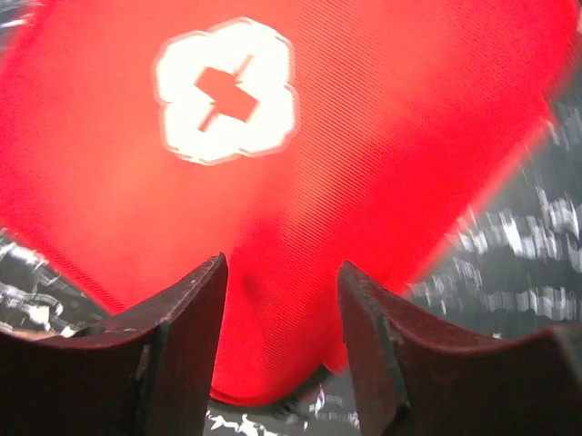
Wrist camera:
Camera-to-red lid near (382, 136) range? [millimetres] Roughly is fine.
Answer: 158
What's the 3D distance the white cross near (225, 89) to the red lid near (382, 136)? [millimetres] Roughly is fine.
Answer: 74
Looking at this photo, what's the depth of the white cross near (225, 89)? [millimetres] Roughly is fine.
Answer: 164
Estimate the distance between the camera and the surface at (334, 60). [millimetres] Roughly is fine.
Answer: 157
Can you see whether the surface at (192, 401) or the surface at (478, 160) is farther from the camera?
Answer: surface at (478, 160)
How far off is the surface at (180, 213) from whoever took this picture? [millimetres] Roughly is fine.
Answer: 175
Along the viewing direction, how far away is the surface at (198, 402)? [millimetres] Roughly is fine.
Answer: 103
